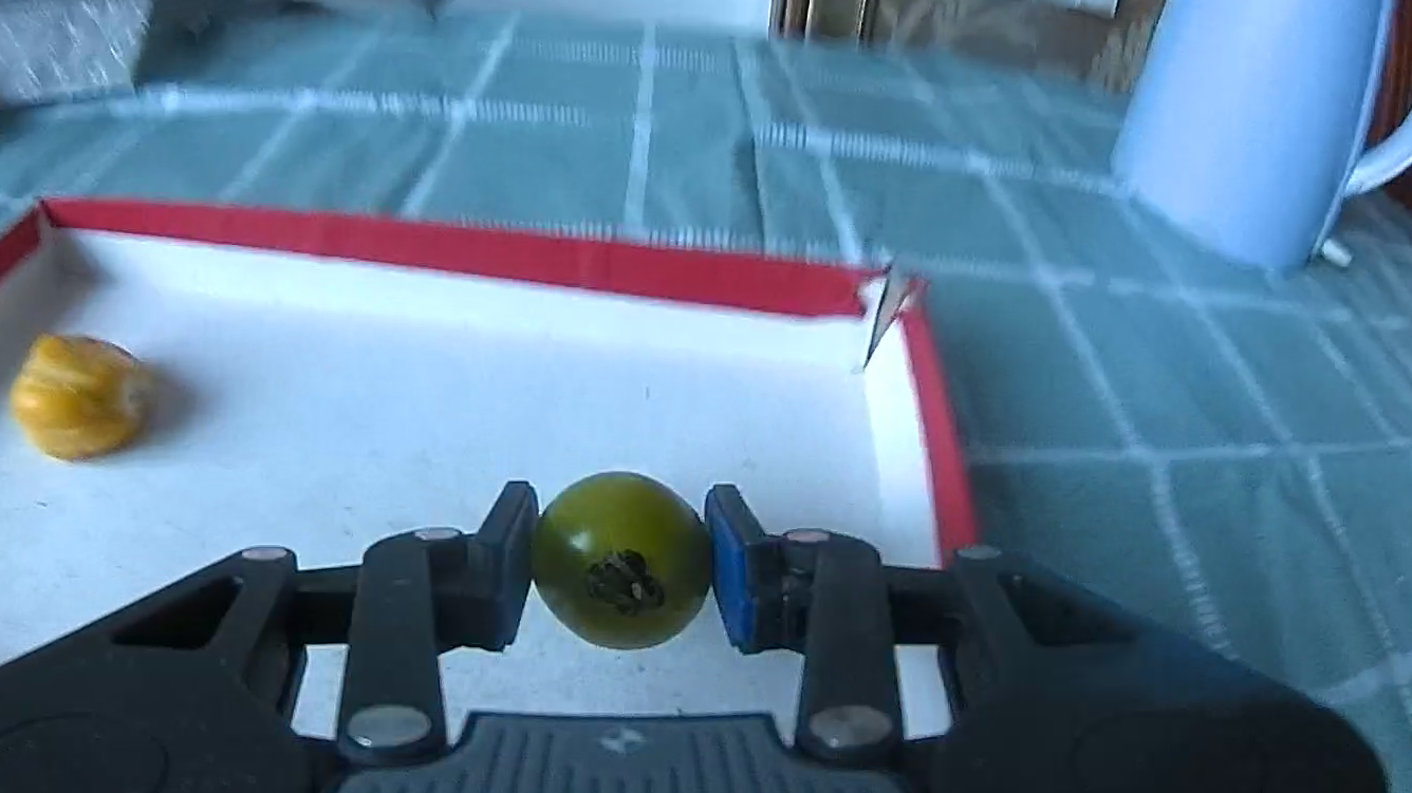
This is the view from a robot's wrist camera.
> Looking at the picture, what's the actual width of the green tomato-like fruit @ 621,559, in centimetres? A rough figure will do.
3cm
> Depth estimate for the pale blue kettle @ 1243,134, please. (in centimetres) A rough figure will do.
31cm
